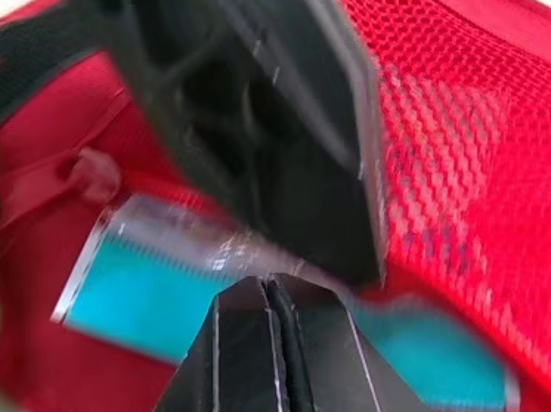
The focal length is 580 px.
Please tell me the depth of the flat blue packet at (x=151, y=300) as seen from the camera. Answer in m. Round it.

0.11 meters

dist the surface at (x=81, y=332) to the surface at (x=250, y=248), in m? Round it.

0.04 meters

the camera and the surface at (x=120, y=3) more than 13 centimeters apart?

No

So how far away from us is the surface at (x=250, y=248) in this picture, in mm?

120 millimeters

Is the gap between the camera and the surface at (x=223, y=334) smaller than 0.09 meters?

Yes

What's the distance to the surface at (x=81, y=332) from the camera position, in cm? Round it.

11 centimeters

